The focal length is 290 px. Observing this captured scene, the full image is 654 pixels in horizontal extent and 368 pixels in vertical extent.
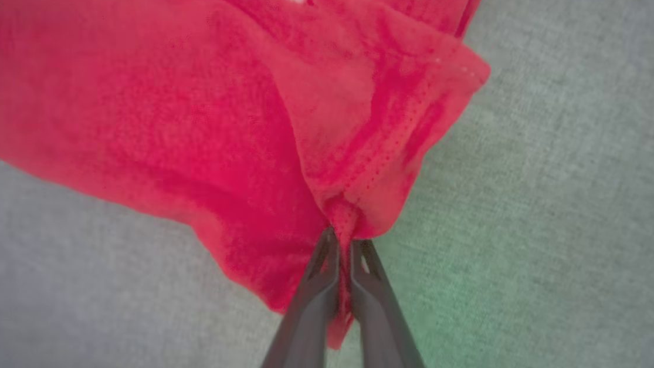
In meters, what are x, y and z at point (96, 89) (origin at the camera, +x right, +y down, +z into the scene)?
(-0.083, -0.034, 0.105)

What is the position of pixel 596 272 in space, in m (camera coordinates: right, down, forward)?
(0.098, 0.032, 0.098)

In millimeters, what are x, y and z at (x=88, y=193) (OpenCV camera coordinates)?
(-91, 4, 113)

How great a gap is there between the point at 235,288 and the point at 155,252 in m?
0.034

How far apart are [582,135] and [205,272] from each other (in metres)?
0.145

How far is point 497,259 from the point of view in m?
0.100

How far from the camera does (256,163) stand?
3.95 inches

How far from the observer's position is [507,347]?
103 millimetres

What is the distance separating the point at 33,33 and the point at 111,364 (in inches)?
5.30

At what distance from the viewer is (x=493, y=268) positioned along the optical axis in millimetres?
101

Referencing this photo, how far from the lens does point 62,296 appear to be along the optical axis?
0.398 ft

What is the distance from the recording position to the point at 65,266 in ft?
0.390

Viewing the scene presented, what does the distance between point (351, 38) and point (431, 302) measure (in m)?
0.095

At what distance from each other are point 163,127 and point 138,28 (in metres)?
0.034

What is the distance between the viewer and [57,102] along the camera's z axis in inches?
4.23

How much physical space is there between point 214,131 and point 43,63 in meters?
0.072

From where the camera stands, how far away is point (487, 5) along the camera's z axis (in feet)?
0.315

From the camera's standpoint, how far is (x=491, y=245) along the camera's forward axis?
100mm
